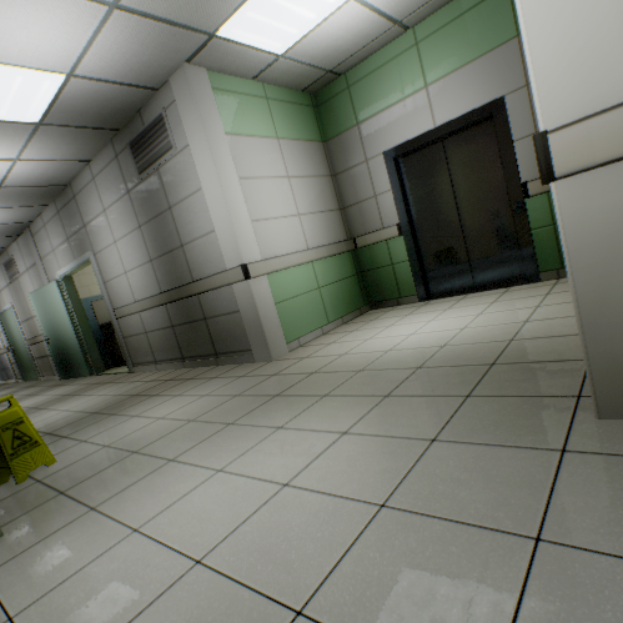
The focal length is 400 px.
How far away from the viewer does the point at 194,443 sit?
2599 millimetres

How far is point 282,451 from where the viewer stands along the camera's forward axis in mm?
2140

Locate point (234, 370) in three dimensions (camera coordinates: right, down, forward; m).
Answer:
(-0.93, 0.70, 4.64)

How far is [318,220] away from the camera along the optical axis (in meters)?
5.66

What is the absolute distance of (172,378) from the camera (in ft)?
16.9

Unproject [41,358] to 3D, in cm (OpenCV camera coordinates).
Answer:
(-694, 123, 979)

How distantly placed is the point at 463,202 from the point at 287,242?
2292 mm

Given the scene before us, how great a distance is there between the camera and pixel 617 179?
1.48 metres

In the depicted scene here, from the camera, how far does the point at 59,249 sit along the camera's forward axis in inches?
289

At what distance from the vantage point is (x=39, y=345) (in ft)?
31.5

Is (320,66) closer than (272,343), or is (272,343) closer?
(272,343)

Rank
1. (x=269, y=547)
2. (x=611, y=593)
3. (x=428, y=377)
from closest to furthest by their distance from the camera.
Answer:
(x=611, y=593), (x=269, y=547), (x=428, y=377)

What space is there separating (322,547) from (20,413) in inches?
109

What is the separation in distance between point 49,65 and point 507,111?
465 cm

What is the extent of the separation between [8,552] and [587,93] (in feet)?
10.2

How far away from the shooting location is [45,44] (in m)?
3.30

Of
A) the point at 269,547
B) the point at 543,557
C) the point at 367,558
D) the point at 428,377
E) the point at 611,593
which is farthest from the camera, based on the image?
the point at 428,377

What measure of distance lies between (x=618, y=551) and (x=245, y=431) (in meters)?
1.97

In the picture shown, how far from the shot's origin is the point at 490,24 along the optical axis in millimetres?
4573

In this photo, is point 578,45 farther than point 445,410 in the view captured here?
No

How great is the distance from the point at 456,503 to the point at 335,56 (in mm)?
5312

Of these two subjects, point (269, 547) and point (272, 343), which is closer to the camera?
point (269, 547)

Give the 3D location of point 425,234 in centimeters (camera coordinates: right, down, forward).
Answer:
(154, -105, 565)
